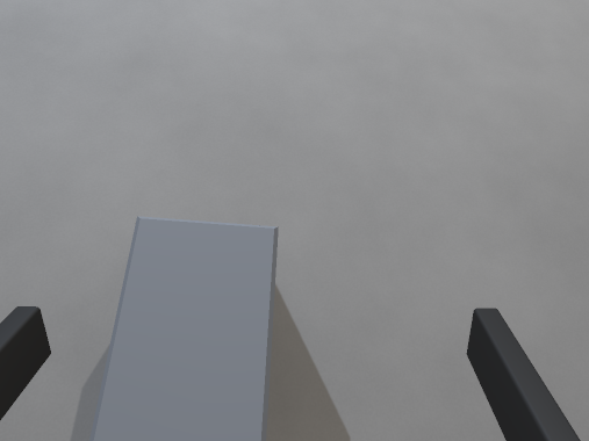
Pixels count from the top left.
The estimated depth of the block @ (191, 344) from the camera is 13 cm.
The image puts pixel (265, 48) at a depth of 24 cm.
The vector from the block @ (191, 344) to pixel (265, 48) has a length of 16 cm.
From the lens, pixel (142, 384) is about 12 cm away.
